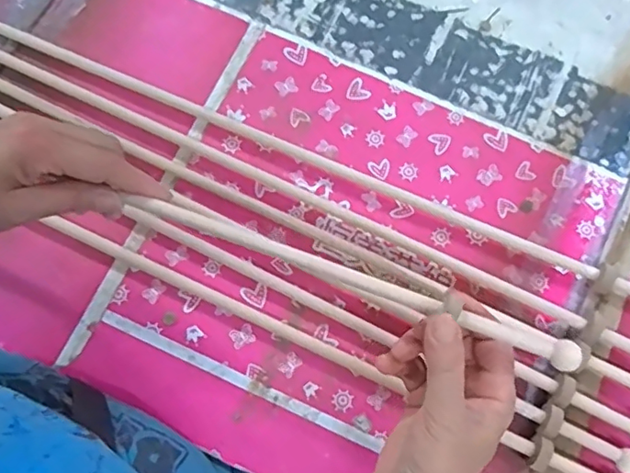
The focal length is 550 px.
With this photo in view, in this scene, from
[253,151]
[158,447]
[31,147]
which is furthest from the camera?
[253,151]

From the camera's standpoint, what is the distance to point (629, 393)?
17.41 inches

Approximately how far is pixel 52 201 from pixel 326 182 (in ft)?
0.726

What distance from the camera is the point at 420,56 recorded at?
512 mm

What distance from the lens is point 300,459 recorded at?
0.429m

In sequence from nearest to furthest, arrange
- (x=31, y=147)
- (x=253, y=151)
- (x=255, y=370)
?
1. (x=31, y=147)
2. (x=255, y=370)
3. (x=253, y=151)

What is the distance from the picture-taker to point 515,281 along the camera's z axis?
0.465m

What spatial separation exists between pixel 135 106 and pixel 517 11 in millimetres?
370

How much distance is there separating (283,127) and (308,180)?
2.20 inches

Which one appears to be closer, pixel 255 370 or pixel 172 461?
pixel 172 461

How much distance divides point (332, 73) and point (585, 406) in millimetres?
352

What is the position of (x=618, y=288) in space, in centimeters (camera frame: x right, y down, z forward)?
(25.3, 4.3, 45.9)

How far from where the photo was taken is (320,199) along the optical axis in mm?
479

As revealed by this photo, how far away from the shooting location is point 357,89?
0.502m

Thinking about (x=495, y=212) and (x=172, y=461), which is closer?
(x=172, y=461)

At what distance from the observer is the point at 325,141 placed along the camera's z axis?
0.491 meters

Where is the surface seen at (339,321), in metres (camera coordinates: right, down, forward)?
(0.020, 0.070, 0.454)

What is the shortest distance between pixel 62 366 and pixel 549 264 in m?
0.405

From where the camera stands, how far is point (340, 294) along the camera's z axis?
18.04 inches

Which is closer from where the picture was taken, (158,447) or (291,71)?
(158,447)

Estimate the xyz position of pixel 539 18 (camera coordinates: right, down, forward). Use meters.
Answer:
(0.216, -0.210, 0.526)

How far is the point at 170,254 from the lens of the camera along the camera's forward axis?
0.462 metres

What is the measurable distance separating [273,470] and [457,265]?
0.220 m
